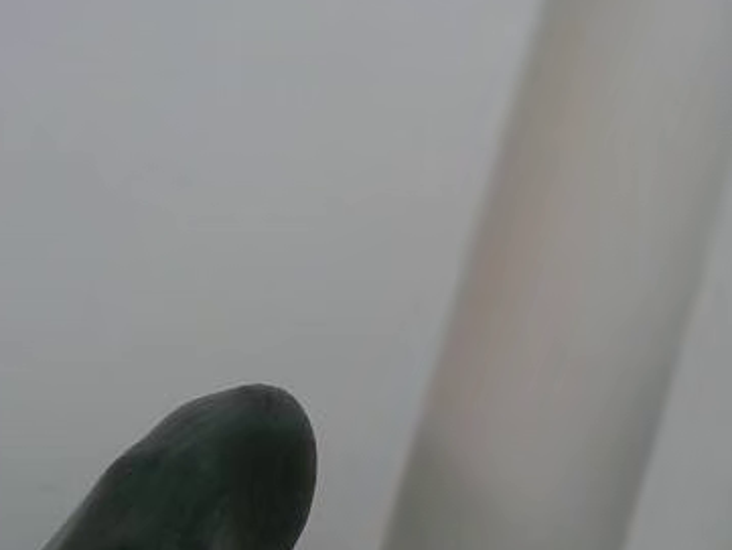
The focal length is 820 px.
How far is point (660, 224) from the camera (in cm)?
10.1
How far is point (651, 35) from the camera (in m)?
0.10
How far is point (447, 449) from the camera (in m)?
0.10
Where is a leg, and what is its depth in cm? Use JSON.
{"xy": [518, 398], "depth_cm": 9.9}
